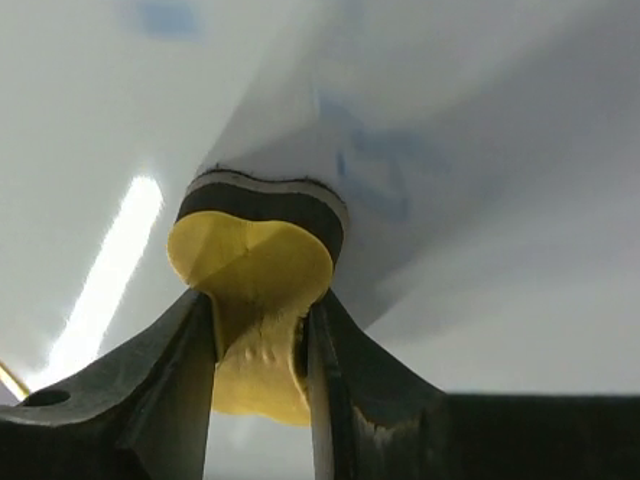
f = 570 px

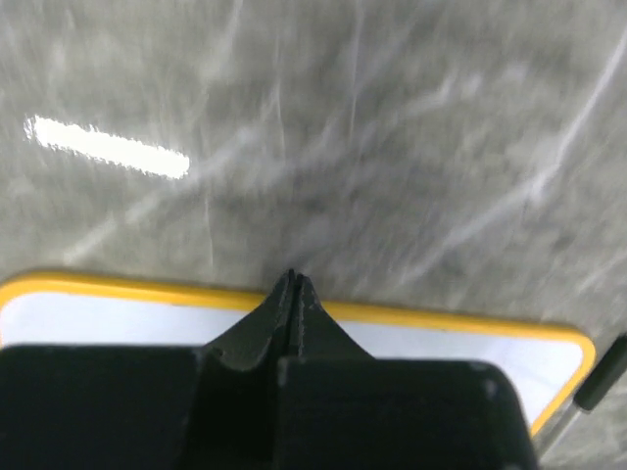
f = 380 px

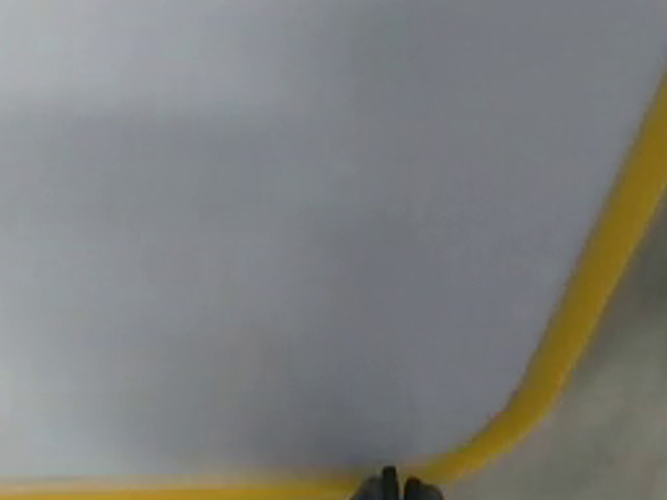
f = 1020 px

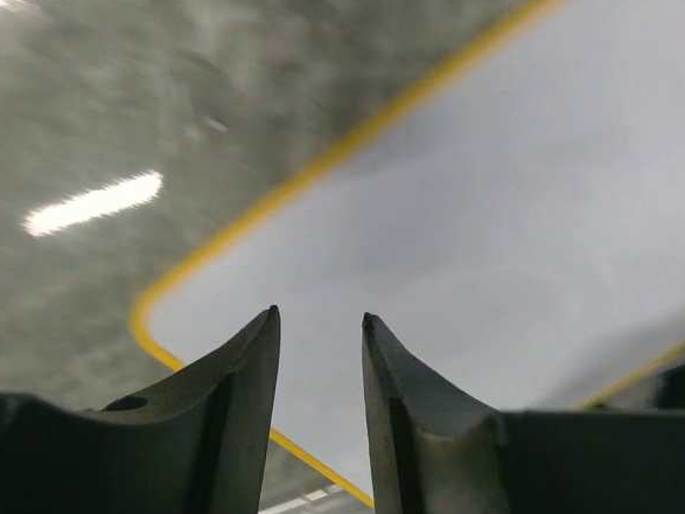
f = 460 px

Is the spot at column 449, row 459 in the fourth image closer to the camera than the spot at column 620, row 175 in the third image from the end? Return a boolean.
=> True
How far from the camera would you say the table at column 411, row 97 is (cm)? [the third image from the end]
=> 12.2 centimetres
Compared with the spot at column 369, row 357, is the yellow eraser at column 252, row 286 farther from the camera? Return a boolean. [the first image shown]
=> True
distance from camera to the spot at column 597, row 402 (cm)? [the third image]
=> 16.1 centimetres
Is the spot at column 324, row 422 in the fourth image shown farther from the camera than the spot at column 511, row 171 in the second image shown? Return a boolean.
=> True
